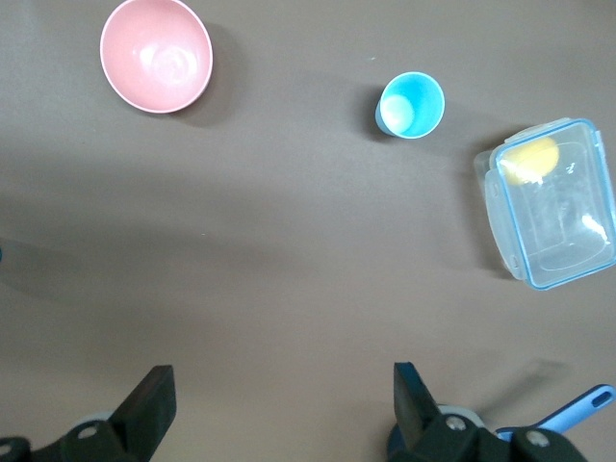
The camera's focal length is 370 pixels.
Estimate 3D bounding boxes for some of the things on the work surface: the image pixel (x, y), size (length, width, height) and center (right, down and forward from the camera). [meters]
1. blue cup: [412, 104], [0.081, 0.076, 0.068], [0.124, -0.161, 0.483] m

